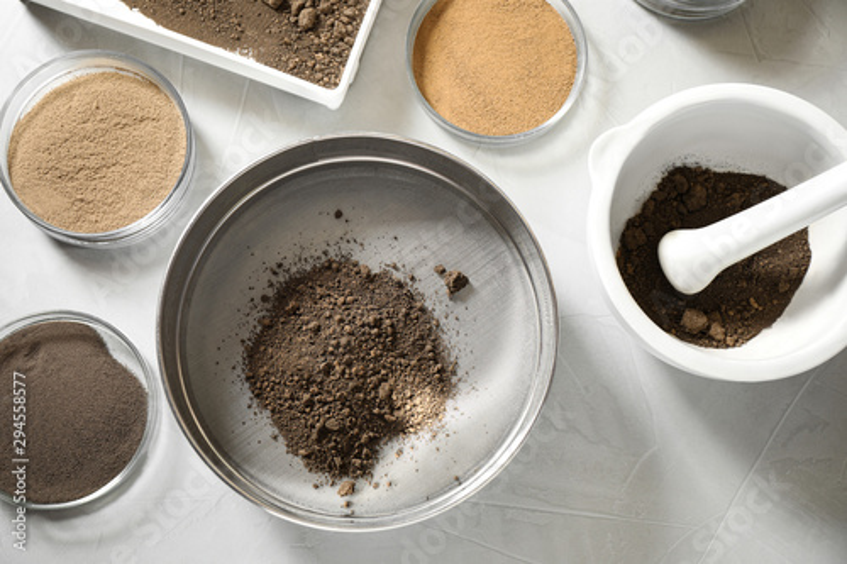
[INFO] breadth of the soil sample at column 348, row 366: 0.106 metres
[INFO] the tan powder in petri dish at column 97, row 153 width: 0.092 metres
